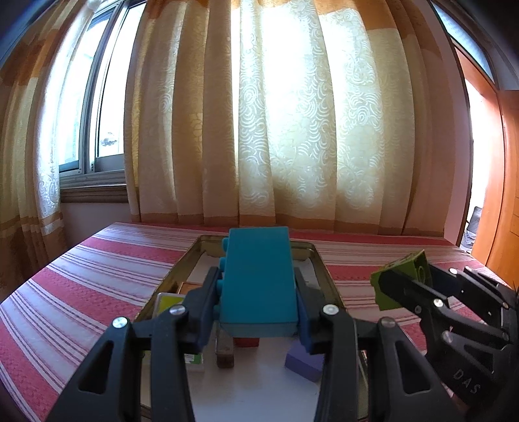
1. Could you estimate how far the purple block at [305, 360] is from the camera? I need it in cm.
Around 13.8 cm
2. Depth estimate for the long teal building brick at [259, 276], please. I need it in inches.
Around 4.1 in
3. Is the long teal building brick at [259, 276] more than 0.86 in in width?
Yes
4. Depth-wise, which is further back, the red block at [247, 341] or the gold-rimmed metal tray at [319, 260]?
The gold-rimmed metal tray
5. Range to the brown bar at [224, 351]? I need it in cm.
Around 14.4 cm
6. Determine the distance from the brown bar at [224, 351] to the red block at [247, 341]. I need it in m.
Around 0.036 m
